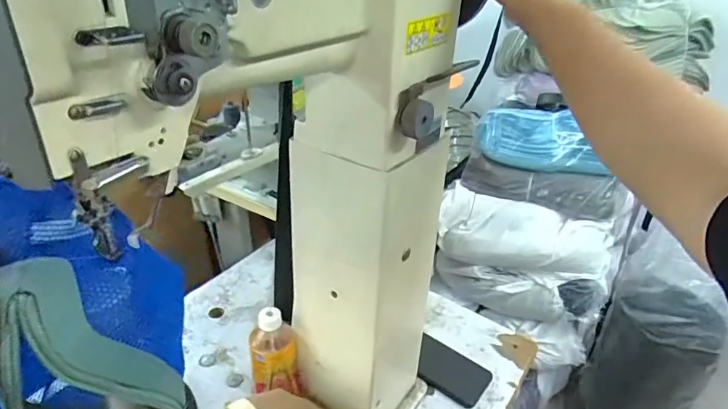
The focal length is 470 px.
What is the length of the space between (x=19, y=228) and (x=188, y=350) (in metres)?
0.574

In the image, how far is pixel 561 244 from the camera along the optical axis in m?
1.316

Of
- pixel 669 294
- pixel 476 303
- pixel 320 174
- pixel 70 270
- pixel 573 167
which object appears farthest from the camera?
pixel 476 303

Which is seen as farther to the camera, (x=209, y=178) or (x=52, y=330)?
(x=209, y=178)

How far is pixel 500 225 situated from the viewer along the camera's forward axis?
4.620 ft

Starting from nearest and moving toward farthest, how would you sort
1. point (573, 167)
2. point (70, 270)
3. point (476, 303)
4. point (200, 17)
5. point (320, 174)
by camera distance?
point (200, 17), point (70, 270), point (320, 174), point (573, 167), point (476, 303)

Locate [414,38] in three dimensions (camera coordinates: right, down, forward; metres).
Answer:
(0.047, -0.155, 0.441)

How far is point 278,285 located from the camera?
68.3 cm

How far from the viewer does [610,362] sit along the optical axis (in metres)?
1.403

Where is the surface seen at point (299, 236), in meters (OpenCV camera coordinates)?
(-0.080, 0.040, 0.580)

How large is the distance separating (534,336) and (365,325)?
1004 mm

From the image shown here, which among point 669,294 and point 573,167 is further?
point 573,167

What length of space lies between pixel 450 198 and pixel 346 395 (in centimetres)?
92.9

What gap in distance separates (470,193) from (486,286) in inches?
11.47

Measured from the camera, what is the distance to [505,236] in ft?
4.560

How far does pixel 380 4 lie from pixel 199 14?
0.198m

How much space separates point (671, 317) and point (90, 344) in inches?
50.52

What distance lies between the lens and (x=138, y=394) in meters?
0.316

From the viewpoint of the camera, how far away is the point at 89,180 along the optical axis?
0.258m

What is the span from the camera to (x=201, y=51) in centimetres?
24.5

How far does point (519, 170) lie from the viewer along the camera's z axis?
55.12 inches

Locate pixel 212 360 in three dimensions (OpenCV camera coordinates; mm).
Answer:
(-264, 272, 824)
